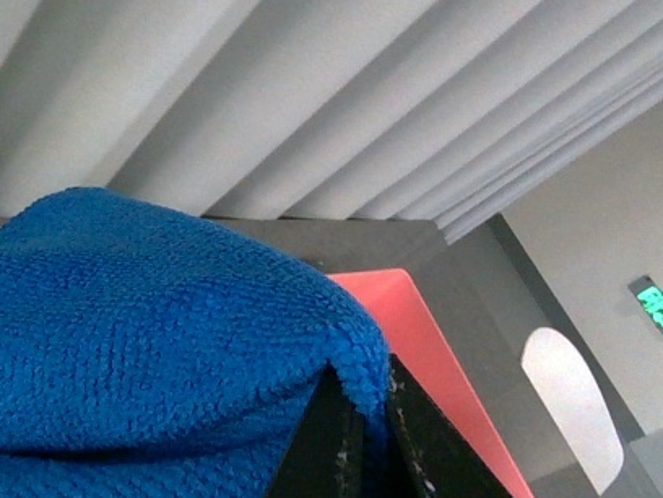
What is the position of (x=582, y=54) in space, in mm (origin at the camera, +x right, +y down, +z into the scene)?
(350, -271, 919)

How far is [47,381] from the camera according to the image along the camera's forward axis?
101mm

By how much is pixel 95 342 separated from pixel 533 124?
1058 mm

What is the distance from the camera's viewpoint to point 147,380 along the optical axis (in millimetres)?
98

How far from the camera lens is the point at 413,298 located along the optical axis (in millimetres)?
869

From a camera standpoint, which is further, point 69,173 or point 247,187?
point 247,187

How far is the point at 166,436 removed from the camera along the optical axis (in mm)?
97

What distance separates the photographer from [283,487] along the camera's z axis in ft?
0.230

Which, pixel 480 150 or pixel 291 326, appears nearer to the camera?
pixel 291 326

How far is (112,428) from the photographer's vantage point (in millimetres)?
97

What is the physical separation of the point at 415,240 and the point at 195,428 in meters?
1.140

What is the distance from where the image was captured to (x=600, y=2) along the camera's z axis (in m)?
0.777

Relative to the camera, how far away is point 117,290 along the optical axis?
11.1 cm

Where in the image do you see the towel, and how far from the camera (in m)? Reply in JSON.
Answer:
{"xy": [54, 363], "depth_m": 0.102}

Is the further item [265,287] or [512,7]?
[512,7]

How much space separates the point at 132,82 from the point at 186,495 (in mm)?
456

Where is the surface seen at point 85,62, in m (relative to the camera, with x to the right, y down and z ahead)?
(-0.190, -0.143, 0.487)
